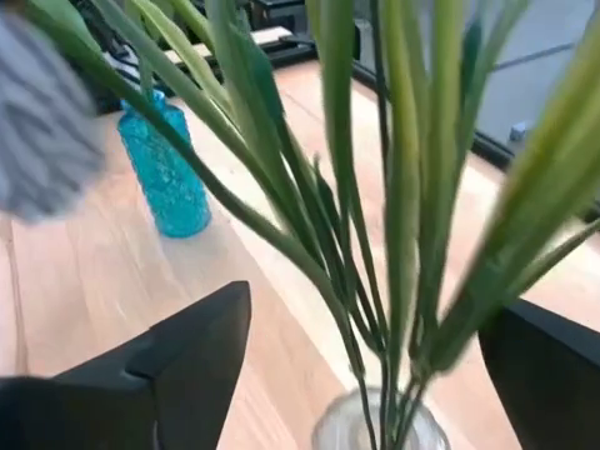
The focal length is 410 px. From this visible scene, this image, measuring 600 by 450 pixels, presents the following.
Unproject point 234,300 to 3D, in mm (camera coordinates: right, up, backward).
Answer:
(-15, -17, -91)

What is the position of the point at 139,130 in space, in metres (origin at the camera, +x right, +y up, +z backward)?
(-0.127, 0.075, -0.329)

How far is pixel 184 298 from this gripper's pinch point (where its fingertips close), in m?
0.270

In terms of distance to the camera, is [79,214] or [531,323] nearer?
[531,323]

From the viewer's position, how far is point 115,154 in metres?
0.515

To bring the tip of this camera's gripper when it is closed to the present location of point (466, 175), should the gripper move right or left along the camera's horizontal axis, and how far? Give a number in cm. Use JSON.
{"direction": "right", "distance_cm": 17.4}

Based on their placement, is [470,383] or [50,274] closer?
[470,383]

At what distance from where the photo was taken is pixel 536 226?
0.078 m

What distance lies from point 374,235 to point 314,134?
0.642ft

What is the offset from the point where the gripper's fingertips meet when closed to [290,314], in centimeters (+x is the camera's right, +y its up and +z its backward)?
(-2.5, -5.4, -22.2)

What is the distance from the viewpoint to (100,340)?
32.3 centimetres

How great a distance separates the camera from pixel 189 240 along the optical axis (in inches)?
15.65

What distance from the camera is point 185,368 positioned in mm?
69

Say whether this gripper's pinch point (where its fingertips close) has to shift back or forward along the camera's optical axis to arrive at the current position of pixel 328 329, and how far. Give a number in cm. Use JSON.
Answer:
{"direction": "forward", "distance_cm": 21.0}

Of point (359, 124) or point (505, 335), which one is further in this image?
point (359, 124)

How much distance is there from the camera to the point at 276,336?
0.316 meters

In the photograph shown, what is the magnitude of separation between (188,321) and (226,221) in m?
0.338

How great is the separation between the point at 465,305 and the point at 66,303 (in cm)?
35.4

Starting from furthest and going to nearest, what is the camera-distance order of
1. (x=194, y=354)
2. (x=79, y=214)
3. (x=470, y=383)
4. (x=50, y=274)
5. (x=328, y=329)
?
(x=79, y=214) > (x=50, y=274) > (x=328, y=329) > (x=470, y=383) > (x=194, y=354)

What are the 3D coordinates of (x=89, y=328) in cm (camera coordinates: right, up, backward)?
(-16.8, -8.3, -33.2)

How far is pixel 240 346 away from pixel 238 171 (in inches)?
15.49

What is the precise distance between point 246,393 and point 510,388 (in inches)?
9.16

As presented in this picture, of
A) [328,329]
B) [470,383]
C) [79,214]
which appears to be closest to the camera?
[470,383]

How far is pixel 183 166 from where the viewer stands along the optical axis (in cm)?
35.8

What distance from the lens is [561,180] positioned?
7.4 centimetres

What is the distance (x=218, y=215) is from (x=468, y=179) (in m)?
0.279

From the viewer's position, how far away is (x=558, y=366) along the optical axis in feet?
0.230
